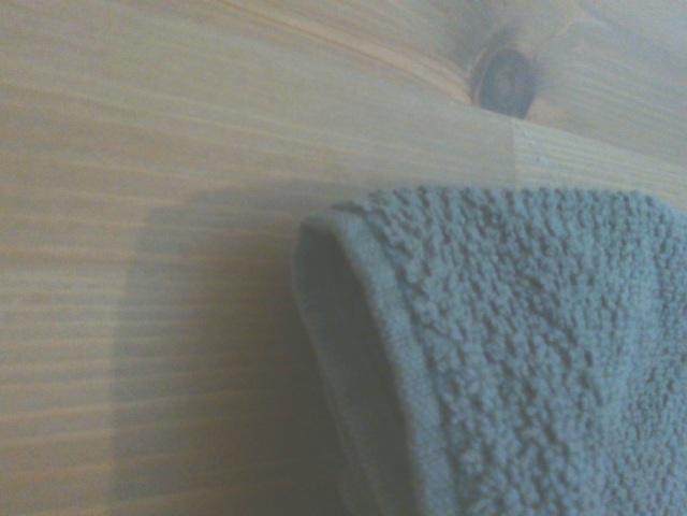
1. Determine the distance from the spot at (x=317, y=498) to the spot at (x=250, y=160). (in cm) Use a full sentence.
The vector from the spot at (x=317, y=498) to the spot at (x=250, y=160) has a length of 6.9 centimetres.
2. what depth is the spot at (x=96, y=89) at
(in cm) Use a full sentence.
Seen from the camera, the spot at (x=96, y=89) lies at a depth of 11.1 centimetres.
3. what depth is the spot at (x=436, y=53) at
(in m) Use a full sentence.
The spot at (x=436, y=53) sits 0.168 metres from the camera.
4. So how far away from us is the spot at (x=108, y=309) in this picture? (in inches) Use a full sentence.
Along the camera's viewing axis, the spot at (x=108, y=309) is 4.3 inches out.
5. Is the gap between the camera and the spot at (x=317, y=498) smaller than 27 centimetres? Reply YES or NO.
YES
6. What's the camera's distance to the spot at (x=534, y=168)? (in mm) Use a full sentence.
Relative to the camera, the spot at (x=534, y=168) sits at a depth of 191 millimetres.
